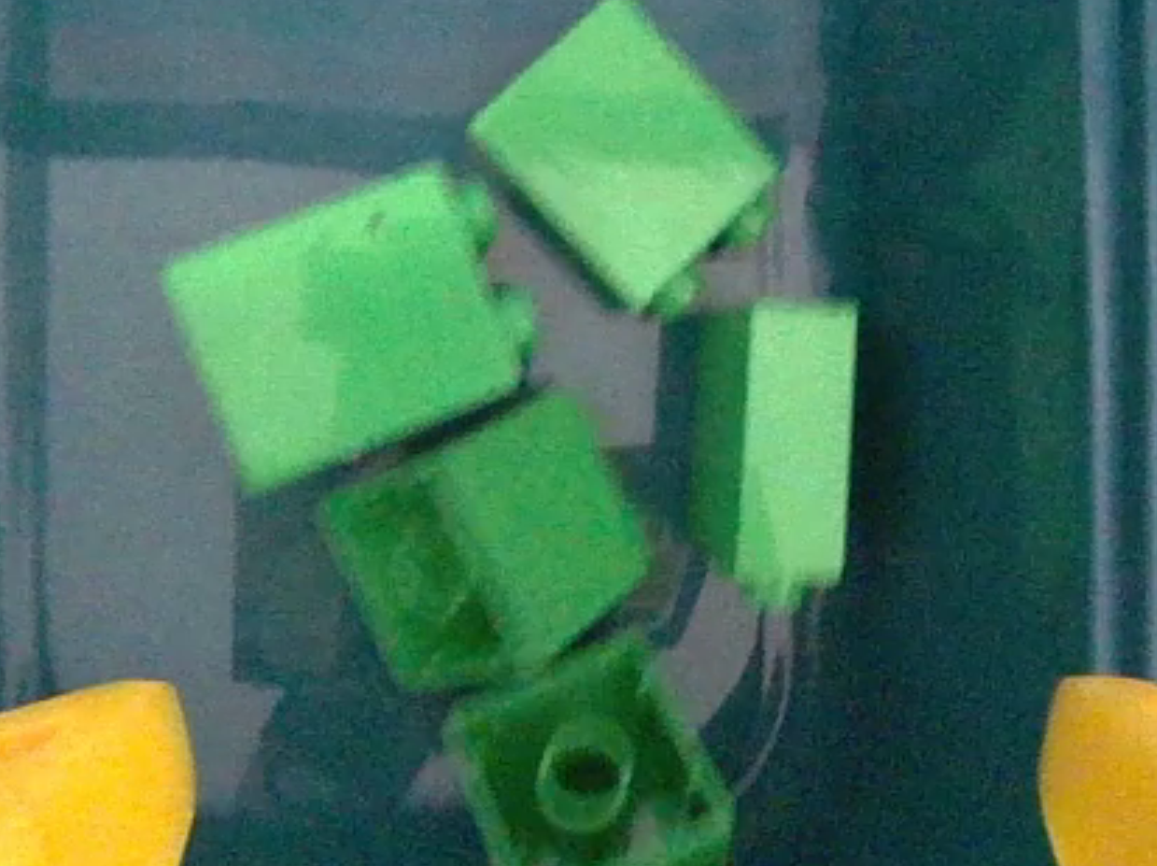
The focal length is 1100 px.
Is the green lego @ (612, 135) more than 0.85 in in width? yep
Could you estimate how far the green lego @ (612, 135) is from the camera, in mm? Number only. 162
